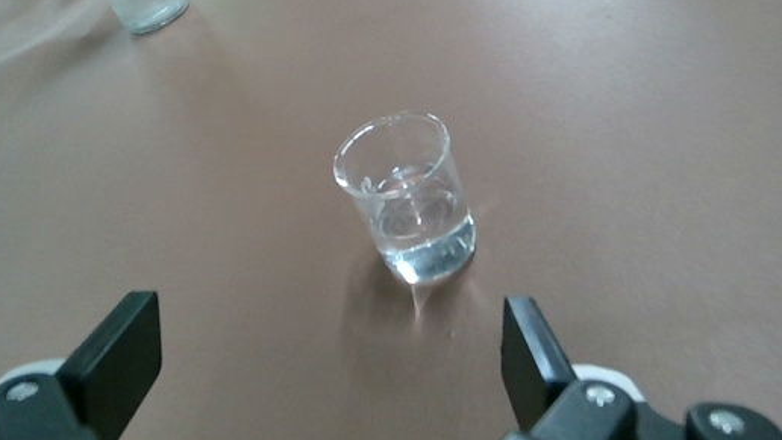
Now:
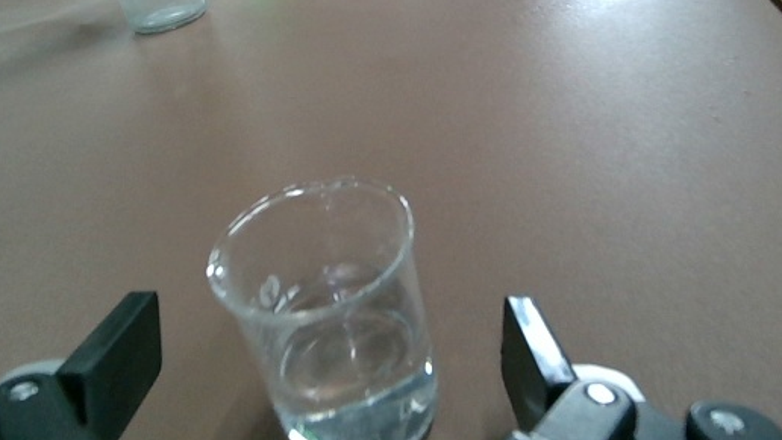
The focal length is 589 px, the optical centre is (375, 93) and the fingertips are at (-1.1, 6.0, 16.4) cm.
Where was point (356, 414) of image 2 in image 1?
[426, 250]
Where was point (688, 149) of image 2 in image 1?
[593, 41]
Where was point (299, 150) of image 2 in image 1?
[314, 111]
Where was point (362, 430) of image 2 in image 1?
[435, 262]
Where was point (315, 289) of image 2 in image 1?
[391, 182]
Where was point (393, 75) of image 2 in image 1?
[371, 28]
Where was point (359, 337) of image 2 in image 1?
[421, 207]
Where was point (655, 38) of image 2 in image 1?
out of view
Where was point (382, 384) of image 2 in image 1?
[440, 231]
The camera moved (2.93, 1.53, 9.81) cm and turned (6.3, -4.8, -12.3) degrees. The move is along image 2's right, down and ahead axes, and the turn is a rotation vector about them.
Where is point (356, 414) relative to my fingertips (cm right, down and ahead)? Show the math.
Match in image 1: (426, 250)
Lens distortion: small
Corrected for the turn = (426, 250) rotated by (-6.3, 4.8, 12.3) degrees = (435, 336)
Shift in x = 435 − 356 = 79 px
Pixels from centre = 435 − 375 = 60 px
Depth = (focal length × move right − pixels from centre × move ahead) ÷ shift = (589 × 2.93 − 60 × 9.81) ÷ 79 = (1725.77 − 588.6) ÷ 79 = 1137.17 ÷ 79 = 14.4 cm
Right of the camera = (x − centre x) × depth ÷ focal length = (356 − 375) × 14.4 ÷ 589 = -0.5 cm
Down from the camera = (y − centre y) × depth ÷ focal length = (414 − 93) × 14.4 ÷ 589 = 7.8 cm
From the fingertips = (right, down, depth) − fingertips = (-0.5, 7.8, 14.4) − (-1.1, 6.0, 16.4) = (0.6, 1.8, -2.0) cm
Is that point where the fingertips would close? maybe
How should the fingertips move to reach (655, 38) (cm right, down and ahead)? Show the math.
Match in image 1: out of view, so can't triangulate
Estimated depth ≈ 32.6 cm
Right of the camera = (x − centre x) × depth ÷ focal length = (655 − 375) × 32.6 ÷ 589 = 15.5 cm
Down from the camera = (y − centre y) × depth ÷ focal length = (38 − 93) × 32.6 ÷ 589 = -3.0 cm
From the fingertips = (right, down, depth) − fingertips = (15.5, -3.0, 32.6) − (-1.1, 6.0, 16.4) = (16.6, -9.0, 16.2) cm
Is that point where the fingertips would close? no
